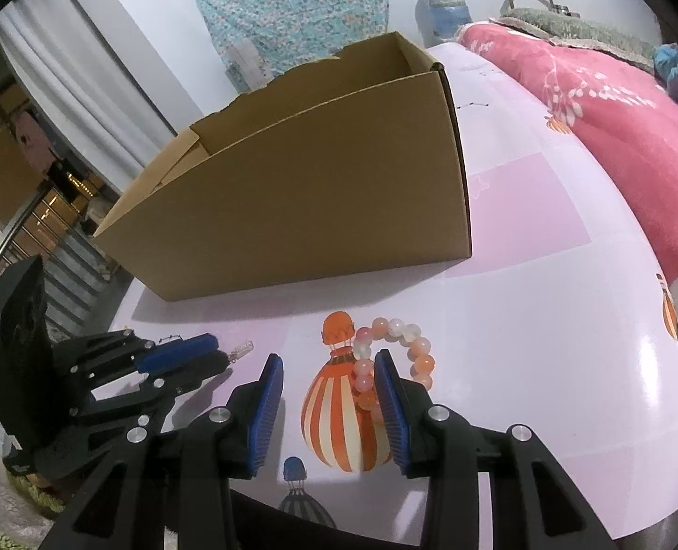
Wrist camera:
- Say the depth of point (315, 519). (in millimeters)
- Approximately 104 millimeters
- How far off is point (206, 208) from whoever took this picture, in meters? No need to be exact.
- Approximately 0.15 meters
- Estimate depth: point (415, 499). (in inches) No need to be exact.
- Approximately 4 inches
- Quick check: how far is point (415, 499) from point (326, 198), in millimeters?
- Approximately 149 millimeters
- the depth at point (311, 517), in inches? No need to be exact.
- Approximately 4 inches
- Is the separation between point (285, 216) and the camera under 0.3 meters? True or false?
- True
